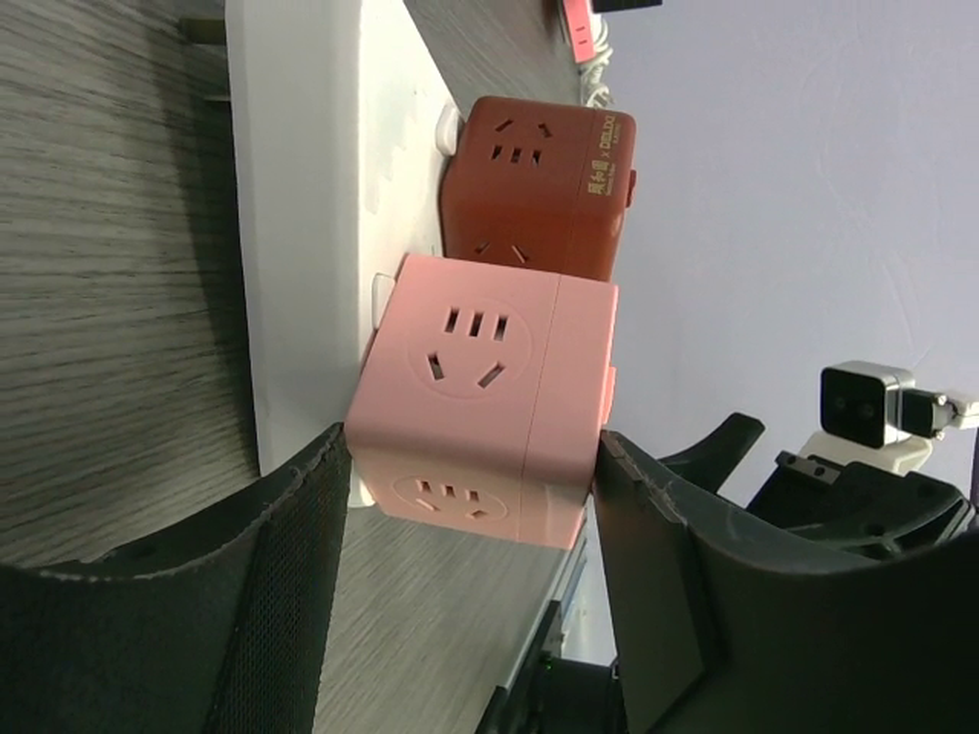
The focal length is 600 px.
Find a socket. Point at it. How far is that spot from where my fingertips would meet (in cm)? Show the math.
Where the fingertips would meet: pixel (477, 444), depth ≈ 14.9 cm
Socket: pixel (539, 182), depth ≈ 18.7 cm
Ahead = object depth − fingertip depth = 18.7 − 14.9 = 3.8 cm
Right of the fingertips ≈ 1.8 cm
Down from the fingertips ≈ -7.7 cm
Straight-line distance = √(ahead² + right² + down²) = √(3.8² + 1.8² + (-7.7)²) = 8.8 cm
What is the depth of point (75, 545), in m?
0.12
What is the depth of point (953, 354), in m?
0.61
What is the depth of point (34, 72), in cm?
10.9
